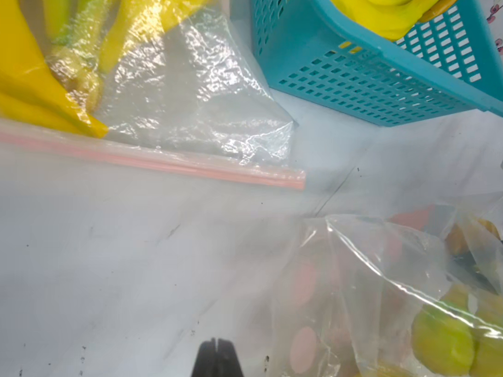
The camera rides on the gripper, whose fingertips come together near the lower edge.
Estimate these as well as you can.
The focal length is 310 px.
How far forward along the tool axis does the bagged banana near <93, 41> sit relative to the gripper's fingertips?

Looks like 116 millimeters.

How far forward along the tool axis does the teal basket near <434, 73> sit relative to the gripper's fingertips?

Looks like 176 millimeters.

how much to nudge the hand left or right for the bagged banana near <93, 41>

65 millimeters left, more or less.

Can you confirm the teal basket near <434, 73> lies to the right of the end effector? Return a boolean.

True

